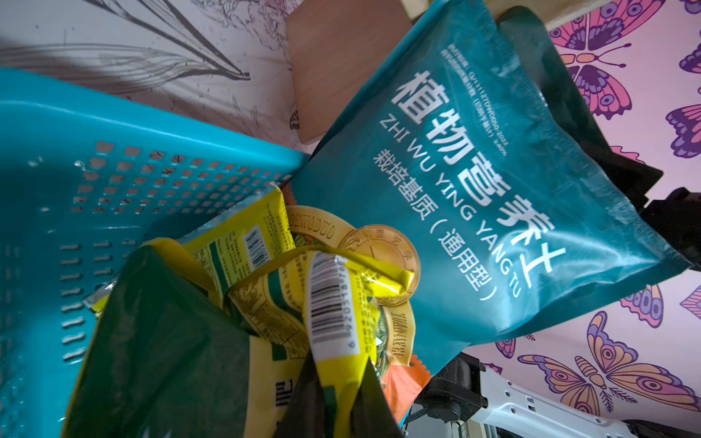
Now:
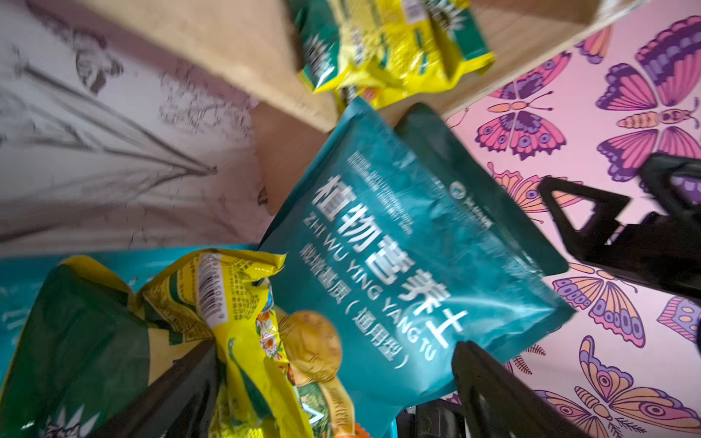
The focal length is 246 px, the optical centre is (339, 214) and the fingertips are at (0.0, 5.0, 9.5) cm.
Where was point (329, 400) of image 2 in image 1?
[390, 327]
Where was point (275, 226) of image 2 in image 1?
[337, 130]
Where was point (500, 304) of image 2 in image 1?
[604, 246]
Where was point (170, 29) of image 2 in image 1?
out of view
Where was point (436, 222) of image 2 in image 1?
[535, 148]
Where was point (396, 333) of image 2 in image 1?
[488, 261]
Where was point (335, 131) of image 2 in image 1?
[425, 16]
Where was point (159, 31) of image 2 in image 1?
out of view
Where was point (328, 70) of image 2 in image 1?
out of view
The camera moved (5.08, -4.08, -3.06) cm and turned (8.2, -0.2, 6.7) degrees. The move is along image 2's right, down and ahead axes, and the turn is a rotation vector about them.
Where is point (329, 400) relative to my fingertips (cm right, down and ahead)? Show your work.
In image 1: (390, 327)
Lens distortion: small
Without the rotation = (390, 327) rotated by (-8.2, 0.2, -6.7) degrees = (411, 365)
Disparity in x = 411 - 329 = 82 px
Pixels from centre = 411 - 339 = 72 px
Depth = (focal length · move right - pixels from centre · move ahead) / disparity = (246 · 5.08 - 72 · (-3.06)) / 82 = (1249.68 - (-220.32)) / 82 = 1470 / 82 = 17.9 cm
Right of the camera ≈ -0.7 cm
Down from the camera ≈ 12.7 cm
From the fingertips = (right, down, depth) - fingertips = (-0.7, 12.7, 17.9) - (0.0, 5.0, 9.5) = (-0.7, 7.7, 8.4) cm
Between the fingers? no
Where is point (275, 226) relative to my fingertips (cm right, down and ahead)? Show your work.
In image 1: (337, 130)
Lens distortion: small, but non-square pixels can throw off triangulation
Depth ≈ 22.8 cm
Right of the camera = (x - centre x) · depth / focal length = (275 - 339) · 22.8 / 246 = -5.9 cm
Down from the camera = (y - centre y) · depth / focal length = (226 - 214) · 22.8 / 246 = 1.1 cm
From the fingertips = (right, down, depth) - fingertips = (-5.9, 1.1, 22.8) - (0.0, 5.0, 9.5) = (-5.9, -3.9, 13.3) cm
Between the fingers? no
